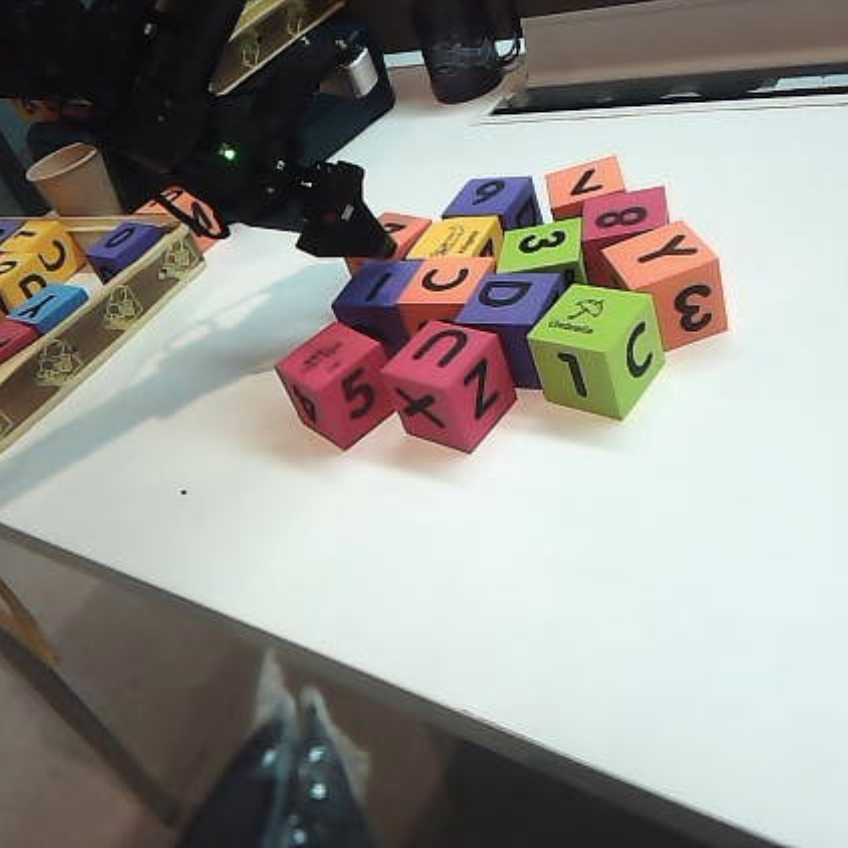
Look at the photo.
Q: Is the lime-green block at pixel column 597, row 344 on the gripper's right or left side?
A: Right
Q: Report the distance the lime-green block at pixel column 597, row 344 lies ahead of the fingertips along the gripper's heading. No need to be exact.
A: 36 cm
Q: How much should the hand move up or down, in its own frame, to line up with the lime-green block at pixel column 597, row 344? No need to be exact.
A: Down 16 cm
